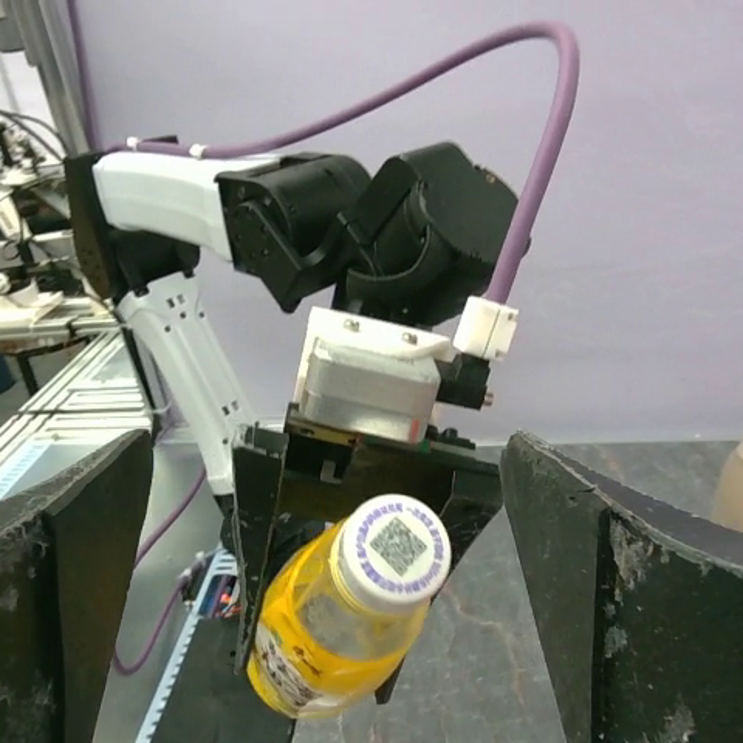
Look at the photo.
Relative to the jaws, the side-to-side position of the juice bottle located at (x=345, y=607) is 0.005 m right.
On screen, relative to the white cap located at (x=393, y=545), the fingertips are higher.
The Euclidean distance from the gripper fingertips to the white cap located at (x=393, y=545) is 0.035 m.
